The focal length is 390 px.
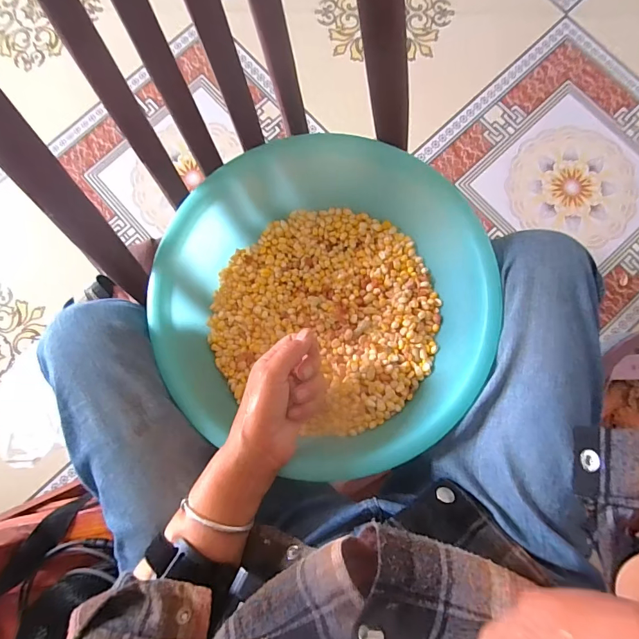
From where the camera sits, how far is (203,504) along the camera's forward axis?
0.975ft

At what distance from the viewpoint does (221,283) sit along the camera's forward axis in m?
0.458

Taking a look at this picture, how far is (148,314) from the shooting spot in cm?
37.9

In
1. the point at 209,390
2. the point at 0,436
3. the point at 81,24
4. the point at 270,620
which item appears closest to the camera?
the point at 270,620

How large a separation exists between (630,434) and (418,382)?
0.206 m

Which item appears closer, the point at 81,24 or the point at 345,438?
the point at 81,24

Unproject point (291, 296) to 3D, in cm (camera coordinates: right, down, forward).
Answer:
(-3.4, -2.8, 47.3)

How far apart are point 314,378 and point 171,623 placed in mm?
204

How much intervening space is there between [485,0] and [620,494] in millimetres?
1080

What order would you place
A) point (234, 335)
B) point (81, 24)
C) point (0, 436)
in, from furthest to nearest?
point (0, 436) → point (234, 335) → point (81, 24)

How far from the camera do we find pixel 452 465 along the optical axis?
0.353 m

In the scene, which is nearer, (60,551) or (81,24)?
(81,24)

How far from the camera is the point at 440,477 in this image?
34.8 centimetres

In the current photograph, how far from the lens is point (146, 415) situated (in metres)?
0.340

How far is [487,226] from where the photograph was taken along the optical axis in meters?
0.820

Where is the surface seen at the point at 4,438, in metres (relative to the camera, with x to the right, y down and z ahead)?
(-0.432, 0.163, 0.531)

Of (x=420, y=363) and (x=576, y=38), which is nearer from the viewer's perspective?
(x=420, y=363)

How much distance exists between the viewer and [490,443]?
347 millimetres

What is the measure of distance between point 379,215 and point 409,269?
7.4 centimetres

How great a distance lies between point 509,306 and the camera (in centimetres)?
36.1

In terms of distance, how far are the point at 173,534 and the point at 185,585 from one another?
3.9 centimetres

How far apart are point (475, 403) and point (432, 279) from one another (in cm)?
15.4

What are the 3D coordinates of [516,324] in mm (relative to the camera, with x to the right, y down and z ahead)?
(178, 4, 349)
